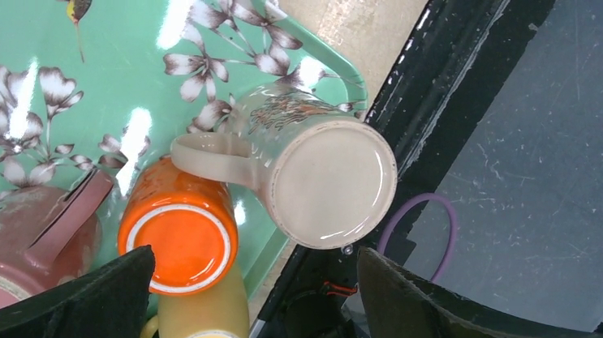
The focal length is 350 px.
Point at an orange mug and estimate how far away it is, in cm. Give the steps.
Pixel: (178, 219)
Opposite edges: (126, 209), (233, 259)
Size in the image = √((233 - 126)² + (259 - 209)²) = 118 px
Physical size ≈ 8.0 cm
Distance from the camera = focal length · physical size / size in the image = 350 · 8.0 / 118 = 23.7 cm
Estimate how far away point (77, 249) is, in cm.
24.5
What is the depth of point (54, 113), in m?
0.269
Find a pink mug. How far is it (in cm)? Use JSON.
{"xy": [26, 247], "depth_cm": 20.7}
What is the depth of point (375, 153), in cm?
18.5
